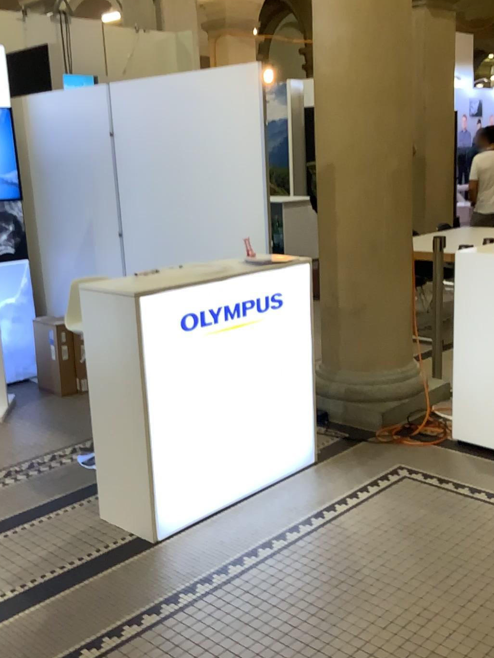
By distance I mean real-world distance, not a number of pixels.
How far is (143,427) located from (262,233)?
4.74 ft

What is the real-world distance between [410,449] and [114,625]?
1.91 metres

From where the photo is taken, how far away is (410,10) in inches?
160

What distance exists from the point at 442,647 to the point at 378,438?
1831 mm

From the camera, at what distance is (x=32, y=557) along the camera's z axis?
9.93ft

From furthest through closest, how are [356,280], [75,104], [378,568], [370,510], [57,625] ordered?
[75,104], [356,280], [370,510], [378,568], [57,625]

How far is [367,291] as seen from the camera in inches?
168

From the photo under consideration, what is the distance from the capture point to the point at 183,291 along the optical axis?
306cm

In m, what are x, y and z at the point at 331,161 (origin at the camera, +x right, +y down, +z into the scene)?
(0.45, -0.90, 4.12)

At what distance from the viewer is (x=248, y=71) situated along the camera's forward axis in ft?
12.9

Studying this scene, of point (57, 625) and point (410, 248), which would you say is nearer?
point (57, 625)

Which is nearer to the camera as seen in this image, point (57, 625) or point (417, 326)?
point (57, 625)

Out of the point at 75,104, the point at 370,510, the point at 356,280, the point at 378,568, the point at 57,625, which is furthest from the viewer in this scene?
the point at 75,104

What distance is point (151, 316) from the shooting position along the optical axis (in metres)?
2.96

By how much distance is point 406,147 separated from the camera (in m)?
4.17

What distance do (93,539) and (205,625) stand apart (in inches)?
31.1

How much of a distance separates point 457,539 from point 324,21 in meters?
2.64

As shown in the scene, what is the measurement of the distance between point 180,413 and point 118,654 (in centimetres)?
99

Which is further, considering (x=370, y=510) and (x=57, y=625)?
(x=370, y=510)

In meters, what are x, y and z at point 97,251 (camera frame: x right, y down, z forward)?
(-0.94, -0.49, 4.91)

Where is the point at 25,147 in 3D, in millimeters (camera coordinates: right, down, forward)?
(-1318, -1083, 4643)

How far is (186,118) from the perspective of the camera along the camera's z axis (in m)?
4.22

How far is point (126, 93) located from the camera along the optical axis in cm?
455
